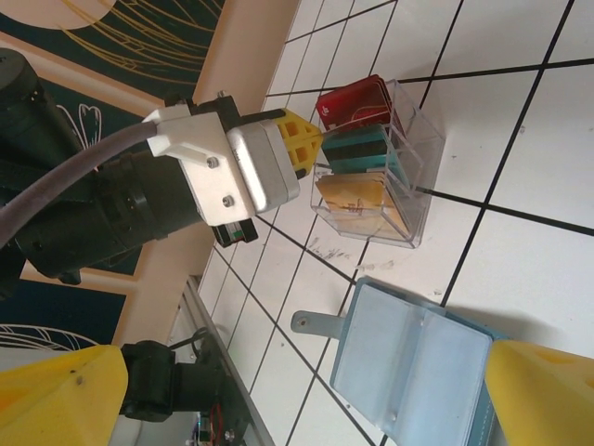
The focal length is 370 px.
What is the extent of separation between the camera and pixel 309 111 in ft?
1.688

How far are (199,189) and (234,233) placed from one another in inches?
2.06

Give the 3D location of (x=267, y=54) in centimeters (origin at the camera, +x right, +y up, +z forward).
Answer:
(-5.7, 34.1, 72.2)

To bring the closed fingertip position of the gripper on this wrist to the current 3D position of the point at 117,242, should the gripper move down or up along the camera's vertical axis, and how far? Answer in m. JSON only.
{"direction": "up", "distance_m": 0.025}

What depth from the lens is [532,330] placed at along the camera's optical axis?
8.26 inches

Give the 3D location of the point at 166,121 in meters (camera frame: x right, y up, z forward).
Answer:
(-0.055, 0.044, 0.153)

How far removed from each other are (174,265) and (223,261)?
0.579 ft

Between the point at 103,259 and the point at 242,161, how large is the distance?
0.415 feet

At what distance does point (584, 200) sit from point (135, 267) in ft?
2.369

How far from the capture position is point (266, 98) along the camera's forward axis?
26.24 inches

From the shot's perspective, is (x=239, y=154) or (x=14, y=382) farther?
(x=239, y=154)

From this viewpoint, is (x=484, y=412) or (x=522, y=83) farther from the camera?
(x=522, y=83)

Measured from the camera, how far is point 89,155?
0.421 ft

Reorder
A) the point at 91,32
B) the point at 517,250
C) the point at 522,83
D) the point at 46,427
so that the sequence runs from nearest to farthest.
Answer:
the point at 46,427 → the point at 517,250 → the point at 522,83 → the point at 91,32

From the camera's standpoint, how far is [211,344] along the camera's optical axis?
22.93 inches

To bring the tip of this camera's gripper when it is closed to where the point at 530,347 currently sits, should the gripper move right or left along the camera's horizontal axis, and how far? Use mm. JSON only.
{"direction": "right", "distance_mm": 52}

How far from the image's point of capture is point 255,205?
0.573 ft

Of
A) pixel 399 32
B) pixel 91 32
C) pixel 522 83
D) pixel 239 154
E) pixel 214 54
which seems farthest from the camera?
pixel 214 54

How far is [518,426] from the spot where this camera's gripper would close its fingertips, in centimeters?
4.9

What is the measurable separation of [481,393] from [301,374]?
0.672 ft

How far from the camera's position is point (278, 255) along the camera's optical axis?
483mm

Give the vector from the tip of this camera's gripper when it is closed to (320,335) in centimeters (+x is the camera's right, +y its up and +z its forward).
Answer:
(2.0, -6.7, 24.9)

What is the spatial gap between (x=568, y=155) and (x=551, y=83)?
0.055 meters

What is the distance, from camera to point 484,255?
0.246 m

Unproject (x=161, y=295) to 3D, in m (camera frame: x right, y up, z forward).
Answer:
(-0.285, -0.146, 0.773)

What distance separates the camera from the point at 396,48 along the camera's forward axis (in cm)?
38.2

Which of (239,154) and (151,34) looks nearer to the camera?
(239,154)
